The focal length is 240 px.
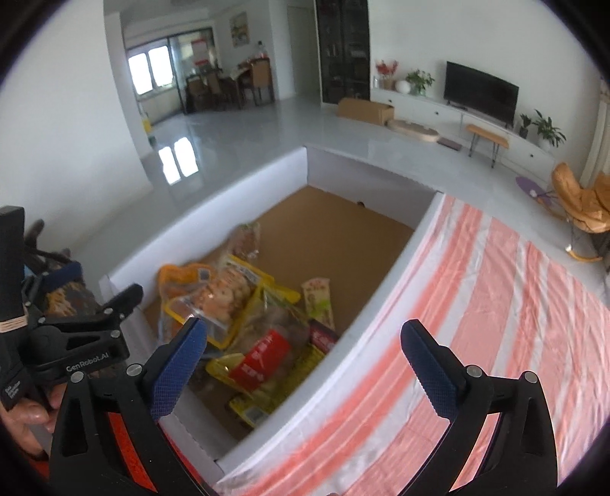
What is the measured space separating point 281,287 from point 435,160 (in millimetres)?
2076

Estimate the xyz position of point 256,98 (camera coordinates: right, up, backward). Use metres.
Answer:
(-0.774, 2.612, -3.338)

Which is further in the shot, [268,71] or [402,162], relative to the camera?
[268,71]

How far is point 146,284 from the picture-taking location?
1.026ft

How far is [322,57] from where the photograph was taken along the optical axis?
2.46 meters

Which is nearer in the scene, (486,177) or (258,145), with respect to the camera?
(486,177)

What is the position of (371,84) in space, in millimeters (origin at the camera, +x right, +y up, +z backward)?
(863, 2096, -2304)

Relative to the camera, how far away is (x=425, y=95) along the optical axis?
79.76 inches

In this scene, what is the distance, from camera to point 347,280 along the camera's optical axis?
339 millimetres

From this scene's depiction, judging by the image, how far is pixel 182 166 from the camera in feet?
6.77

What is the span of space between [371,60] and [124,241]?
10.477 feet

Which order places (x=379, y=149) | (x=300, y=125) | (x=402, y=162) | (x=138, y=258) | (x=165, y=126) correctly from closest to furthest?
(x=138, y=258) < (x=402, y=162) < (x=379, y=149) < (x=300, y=125) < (x=165, y=126)

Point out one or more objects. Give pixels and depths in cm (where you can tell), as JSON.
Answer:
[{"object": "pink-and-white striped cloth", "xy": [496, 324], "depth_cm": 25.8}, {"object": "red-labelled pack", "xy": [263, 355]}, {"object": "green pack", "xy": [317, 301], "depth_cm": 31.9}]

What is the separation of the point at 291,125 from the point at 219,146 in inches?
34.97

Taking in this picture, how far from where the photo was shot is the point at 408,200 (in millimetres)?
368

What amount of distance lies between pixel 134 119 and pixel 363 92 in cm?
288.9

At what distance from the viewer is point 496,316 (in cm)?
26.7

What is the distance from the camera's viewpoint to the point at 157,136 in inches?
117.64
